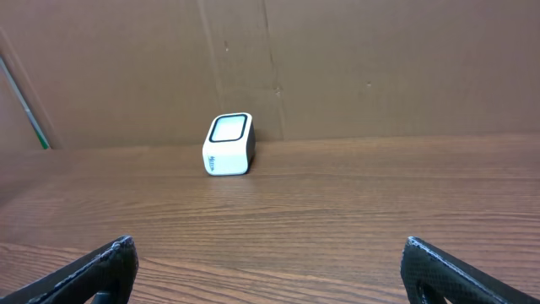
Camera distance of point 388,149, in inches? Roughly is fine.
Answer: 21
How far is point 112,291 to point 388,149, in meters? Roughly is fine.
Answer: 0.55
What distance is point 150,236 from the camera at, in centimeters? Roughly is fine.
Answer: 41
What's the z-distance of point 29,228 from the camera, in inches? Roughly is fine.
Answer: 19
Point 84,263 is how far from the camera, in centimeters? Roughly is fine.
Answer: 7
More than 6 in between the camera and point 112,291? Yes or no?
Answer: No.
